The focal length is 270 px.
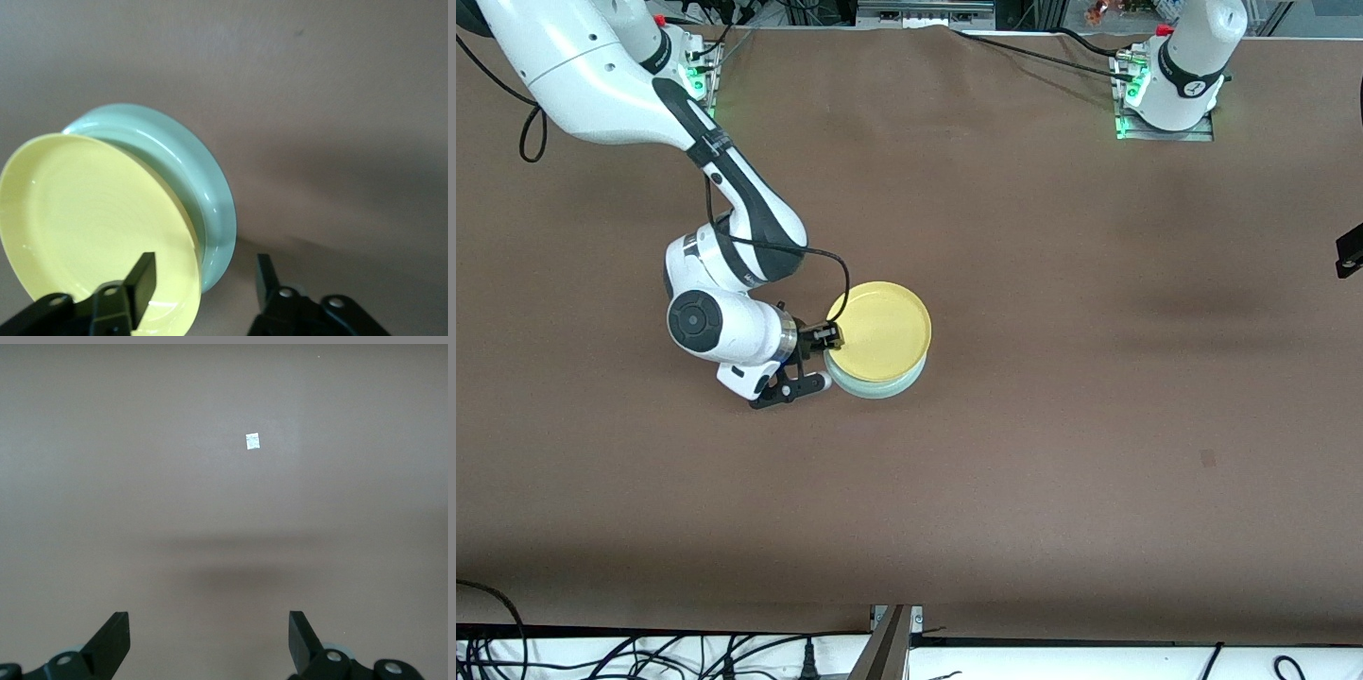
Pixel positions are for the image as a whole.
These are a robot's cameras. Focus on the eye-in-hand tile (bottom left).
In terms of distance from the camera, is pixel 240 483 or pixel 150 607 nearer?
pixel 240 483

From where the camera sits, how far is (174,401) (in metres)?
0.527

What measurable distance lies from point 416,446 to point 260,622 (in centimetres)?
45.9

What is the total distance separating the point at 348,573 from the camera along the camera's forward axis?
0.544 m

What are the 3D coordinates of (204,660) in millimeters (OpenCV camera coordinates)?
(-47, 320, 592)

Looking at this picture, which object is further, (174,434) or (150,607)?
(150,607)

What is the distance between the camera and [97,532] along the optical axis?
22.57 inches

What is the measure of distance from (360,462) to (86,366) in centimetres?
56.6

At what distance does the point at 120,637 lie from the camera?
13.9cm

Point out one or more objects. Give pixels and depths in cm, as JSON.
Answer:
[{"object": "small white scrap", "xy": [252, 441], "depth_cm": 52.6}]

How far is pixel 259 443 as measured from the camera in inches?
20.70

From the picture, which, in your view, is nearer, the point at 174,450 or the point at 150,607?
the point at 174,450

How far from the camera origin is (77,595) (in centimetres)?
59.5

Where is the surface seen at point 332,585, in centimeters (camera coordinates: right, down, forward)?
(21.7, 14.3, 54.9)

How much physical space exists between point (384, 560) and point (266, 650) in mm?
305

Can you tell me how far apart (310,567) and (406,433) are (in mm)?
312

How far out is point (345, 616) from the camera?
0.555 meters

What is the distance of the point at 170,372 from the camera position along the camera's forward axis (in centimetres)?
52.1
